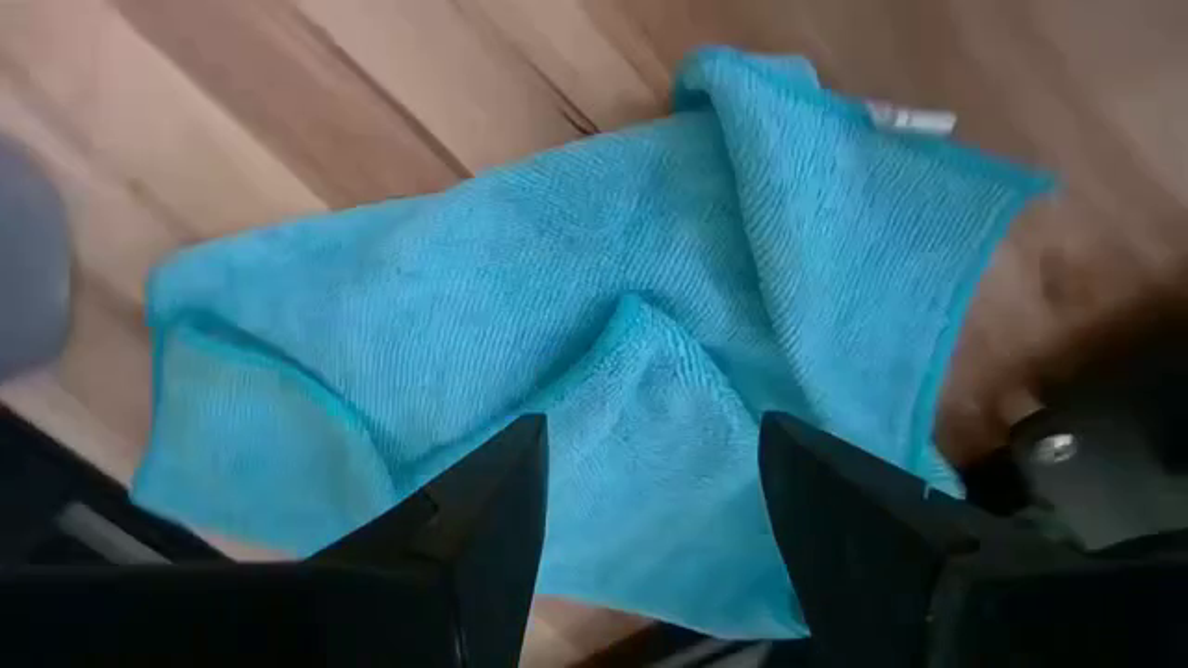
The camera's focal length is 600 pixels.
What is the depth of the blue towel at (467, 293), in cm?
19.2
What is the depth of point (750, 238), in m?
0.162
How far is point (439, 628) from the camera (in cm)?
5.5
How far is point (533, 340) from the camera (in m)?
0.193
